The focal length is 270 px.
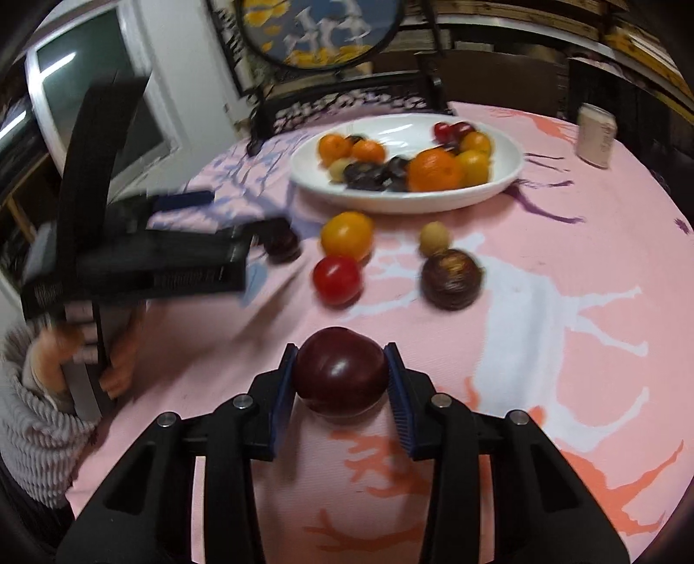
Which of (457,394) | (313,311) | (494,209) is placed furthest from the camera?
(494,209)

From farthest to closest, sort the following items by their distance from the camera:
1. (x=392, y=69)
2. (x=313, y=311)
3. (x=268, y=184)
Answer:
(x=392, y=69)
(x=268, y=184)
(x=313, y=311)

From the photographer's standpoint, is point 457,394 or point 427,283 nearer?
point 457,394

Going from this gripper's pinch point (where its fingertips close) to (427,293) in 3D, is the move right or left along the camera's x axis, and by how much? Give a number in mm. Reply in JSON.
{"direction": "right", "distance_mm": 48}

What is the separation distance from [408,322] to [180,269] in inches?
4.81

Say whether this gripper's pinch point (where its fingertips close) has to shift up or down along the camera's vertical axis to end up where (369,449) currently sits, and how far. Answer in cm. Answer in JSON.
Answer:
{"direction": "down", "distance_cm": 4.1}

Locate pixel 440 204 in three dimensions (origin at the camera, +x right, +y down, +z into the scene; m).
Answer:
(0.070, -0.057, 0.178)

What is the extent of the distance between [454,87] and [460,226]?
3.480ft

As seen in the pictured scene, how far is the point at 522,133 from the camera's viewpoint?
31.4 cm

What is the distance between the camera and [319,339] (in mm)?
109

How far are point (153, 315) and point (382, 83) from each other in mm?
509

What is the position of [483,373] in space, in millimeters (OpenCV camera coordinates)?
(73, 47, 119)

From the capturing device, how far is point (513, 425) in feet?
0.199

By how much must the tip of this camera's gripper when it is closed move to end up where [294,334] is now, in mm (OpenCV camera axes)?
(-31, -5, 32)

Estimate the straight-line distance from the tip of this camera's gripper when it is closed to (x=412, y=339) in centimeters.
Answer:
4.0

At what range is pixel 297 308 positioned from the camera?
175 millimetres

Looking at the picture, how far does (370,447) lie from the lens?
10.7 centimetres

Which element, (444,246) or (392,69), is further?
(392,69)

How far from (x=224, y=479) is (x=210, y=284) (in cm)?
7.8

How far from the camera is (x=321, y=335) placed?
0.363ft

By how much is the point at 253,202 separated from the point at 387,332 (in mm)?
233

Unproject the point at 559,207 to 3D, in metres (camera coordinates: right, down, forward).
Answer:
(0.206, -0.072, 0.184)

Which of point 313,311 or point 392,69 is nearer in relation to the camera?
point 313,311

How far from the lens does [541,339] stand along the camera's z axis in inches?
4.69

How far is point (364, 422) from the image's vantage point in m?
0.117

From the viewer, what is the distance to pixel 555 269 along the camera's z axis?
0.476 feet

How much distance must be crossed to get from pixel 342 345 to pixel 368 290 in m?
0.075
